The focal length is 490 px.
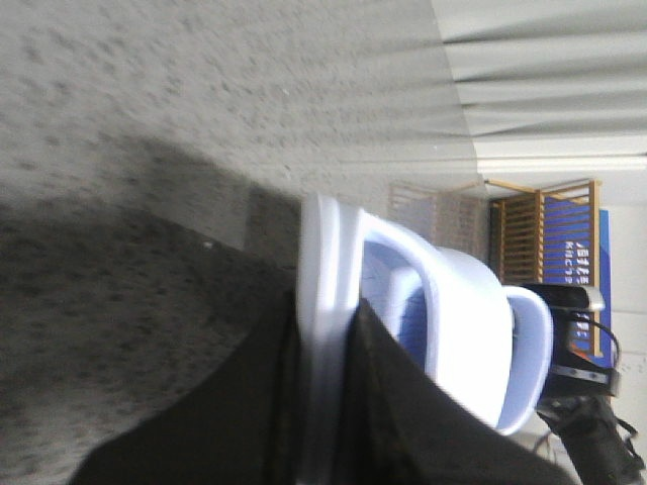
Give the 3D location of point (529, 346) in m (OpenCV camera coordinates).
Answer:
(0.134, 0.082, 0.326)

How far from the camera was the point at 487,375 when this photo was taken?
18.4cm

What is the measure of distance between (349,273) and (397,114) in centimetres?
35.1

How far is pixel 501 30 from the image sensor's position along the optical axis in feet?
2.066

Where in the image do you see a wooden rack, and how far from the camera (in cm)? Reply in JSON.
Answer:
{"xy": [527, 227], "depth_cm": 133.9}

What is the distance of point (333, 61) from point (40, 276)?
21.9 centimetres

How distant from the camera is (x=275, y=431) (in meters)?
0.068

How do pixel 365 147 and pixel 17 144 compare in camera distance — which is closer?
pixel 17 144

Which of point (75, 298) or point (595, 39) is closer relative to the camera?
point (75, 298)

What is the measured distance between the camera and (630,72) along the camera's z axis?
2.296 ft

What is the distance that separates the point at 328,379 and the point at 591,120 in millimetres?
933

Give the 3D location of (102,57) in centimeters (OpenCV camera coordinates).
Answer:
(-6.0, -4.4, 13.5)

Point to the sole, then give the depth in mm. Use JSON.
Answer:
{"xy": [326, 333], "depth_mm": 110}

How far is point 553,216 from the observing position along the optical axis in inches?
50.90

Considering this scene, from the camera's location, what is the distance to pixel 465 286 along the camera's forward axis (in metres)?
0.176

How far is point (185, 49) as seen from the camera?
6.60 inches

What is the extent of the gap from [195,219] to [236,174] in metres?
0.031

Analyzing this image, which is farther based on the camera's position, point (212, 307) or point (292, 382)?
point (212, 307)

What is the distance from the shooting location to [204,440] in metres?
0.061
